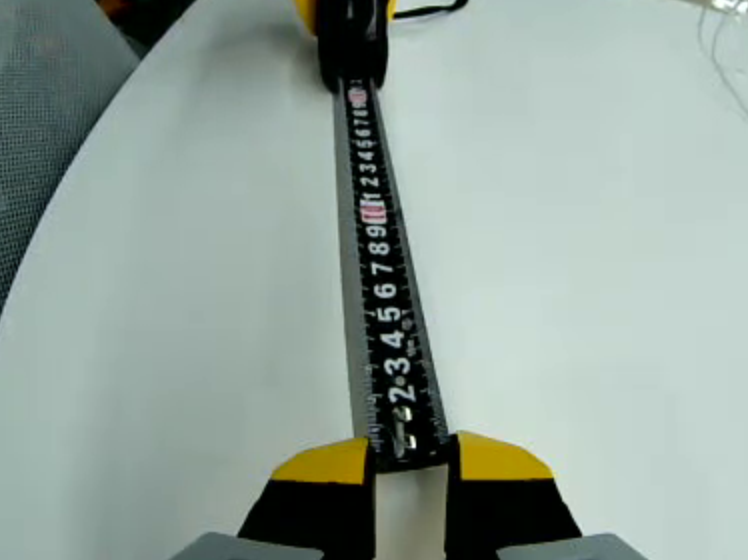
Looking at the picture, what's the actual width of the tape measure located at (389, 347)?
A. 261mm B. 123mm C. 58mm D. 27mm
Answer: D.
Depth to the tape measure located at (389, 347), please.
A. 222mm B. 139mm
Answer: B.
